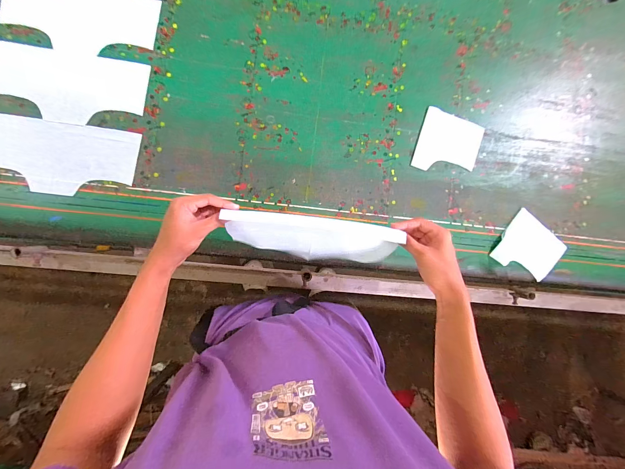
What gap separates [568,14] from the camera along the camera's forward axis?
802 mm

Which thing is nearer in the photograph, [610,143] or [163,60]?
[163,60]

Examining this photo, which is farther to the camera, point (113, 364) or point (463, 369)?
point (463, 369)

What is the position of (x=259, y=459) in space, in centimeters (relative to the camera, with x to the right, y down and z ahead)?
(-4.3, 18.1, 23.0)

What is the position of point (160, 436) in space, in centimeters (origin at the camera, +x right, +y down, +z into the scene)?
(-13.9, 18.5, 26.2)

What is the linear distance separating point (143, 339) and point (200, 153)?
0.41 m

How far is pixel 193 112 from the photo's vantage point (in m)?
0.64

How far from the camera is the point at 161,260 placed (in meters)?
0.43

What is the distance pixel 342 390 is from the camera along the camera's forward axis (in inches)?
12.60

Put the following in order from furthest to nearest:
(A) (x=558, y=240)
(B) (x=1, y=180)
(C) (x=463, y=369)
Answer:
(A) (x=558, y=240)
(B) (x=1, y=180)
(C) (x=463, y=369)

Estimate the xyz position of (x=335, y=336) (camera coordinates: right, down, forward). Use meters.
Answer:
(0.036, 0.156, 0.439)

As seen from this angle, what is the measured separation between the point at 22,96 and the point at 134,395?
68.4cm

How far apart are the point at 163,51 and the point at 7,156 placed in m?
0.40

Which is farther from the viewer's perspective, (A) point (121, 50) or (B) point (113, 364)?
(A) point (121, 50)

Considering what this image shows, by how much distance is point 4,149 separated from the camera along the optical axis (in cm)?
60.1

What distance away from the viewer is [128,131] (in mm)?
630

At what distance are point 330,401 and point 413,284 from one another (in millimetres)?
413

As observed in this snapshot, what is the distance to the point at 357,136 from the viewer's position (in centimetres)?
69.2

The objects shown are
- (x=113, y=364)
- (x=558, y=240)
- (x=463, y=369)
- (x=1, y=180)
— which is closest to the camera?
(x=113, y=364)

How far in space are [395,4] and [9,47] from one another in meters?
0.89

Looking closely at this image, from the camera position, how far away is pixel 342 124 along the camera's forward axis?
69.2 centimetres

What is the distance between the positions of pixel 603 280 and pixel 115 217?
123.5 centimetres

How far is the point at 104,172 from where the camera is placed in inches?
24.12
